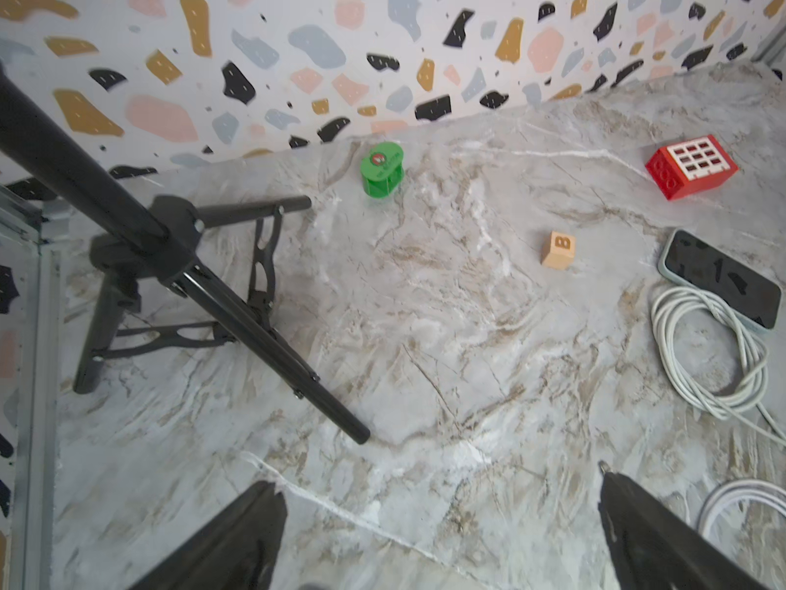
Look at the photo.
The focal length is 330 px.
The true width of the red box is seven centimetres.
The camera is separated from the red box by forty-six centimetres.
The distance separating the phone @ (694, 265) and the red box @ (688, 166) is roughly fourteen centimetres.
